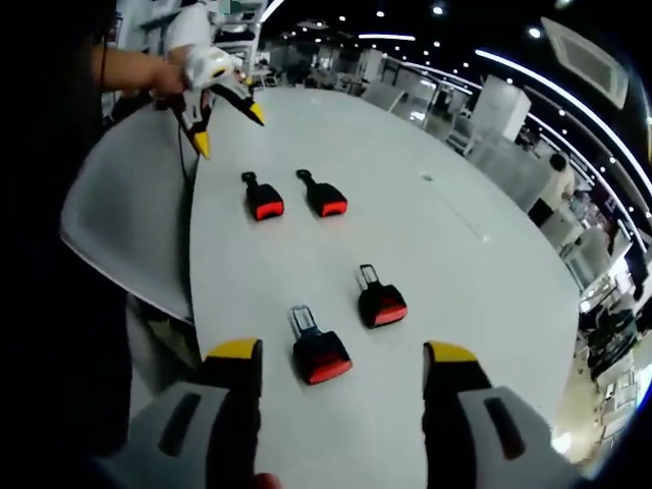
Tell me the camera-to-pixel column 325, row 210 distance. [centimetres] 33.8
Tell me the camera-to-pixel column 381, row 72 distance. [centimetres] 424.3
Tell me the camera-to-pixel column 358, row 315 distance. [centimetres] 24.9
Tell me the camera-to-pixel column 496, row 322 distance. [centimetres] 27.8
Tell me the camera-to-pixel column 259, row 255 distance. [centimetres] 27.7
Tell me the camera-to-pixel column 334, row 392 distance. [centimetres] 18.4
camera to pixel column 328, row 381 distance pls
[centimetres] 19.1
